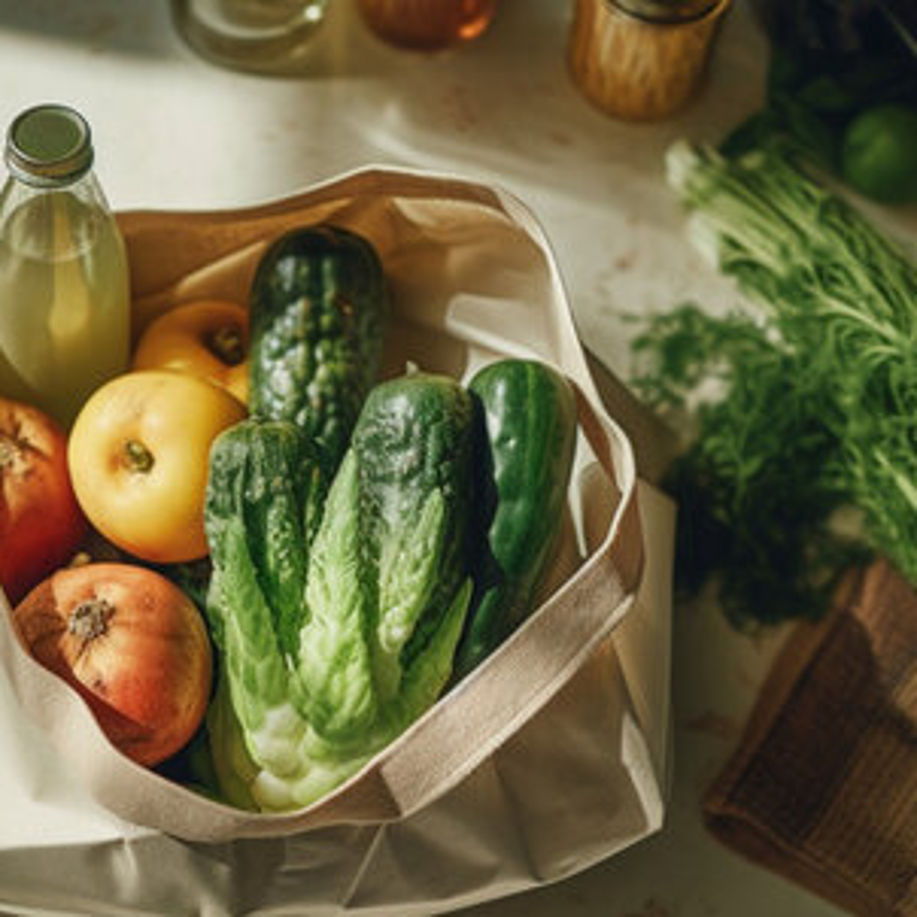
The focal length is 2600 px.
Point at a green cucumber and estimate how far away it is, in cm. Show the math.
Location: (517, 496)
Endpoints: (475, 666), (535, 362)
Size in the image = √((535 − 475)² + (666 − 362)²) = 310 px
Actual size ≈ 12.4 cm
Depth = focal length × actual size / size in the image = 2600 × 12.4 / 310 = 104.0 cm
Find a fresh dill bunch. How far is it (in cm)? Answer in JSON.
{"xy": [900, 444], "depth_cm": 115.0}
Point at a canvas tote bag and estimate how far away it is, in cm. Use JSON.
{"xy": [110, 827], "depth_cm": 99.0}
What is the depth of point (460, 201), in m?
1.082
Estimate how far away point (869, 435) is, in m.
1.157
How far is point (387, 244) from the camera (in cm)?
111.7
